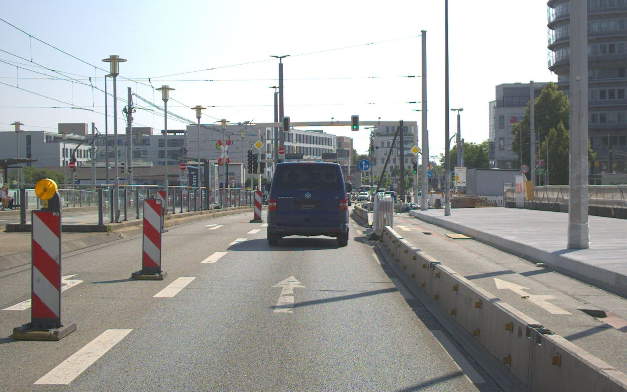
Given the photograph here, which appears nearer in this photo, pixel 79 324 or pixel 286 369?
pixel 286 369

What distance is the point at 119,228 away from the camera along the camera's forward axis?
90.9 feet

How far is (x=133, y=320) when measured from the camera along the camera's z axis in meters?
11.8

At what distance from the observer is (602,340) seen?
424 inches

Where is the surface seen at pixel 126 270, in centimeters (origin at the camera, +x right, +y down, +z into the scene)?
(-295, 125, 1784)

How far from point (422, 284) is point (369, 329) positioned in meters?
4.51

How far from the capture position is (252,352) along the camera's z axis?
389 inches

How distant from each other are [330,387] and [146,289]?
7.52 meters

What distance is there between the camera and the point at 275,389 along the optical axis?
8.10m

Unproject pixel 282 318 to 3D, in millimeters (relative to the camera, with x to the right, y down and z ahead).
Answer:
(-317, 1379, 12262)

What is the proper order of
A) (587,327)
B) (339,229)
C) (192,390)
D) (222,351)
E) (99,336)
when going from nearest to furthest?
(192,390) < (222,351) < (99,336) < (587,327) < (339,229)

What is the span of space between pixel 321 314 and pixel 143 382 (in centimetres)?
453

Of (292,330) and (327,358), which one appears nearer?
(327,358)

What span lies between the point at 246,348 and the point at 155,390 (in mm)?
2113

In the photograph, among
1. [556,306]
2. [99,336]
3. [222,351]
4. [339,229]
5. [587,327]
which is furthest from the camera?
[339,229]

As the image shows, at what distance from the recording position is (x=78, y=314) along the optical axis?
489 inches

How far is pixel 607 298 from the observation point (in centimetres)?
1558

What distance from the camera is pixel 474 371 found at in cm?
899

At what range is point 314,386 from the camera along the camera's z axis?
326 inches

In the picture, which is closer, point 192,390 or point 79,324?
point 192,390

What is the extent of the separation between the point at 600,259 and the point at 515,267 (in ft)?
8.18

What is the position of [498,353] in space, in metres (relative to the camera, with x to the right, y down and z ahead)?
(1.52, 1.30, 9.07)

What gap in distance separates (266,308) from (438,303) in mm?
2048
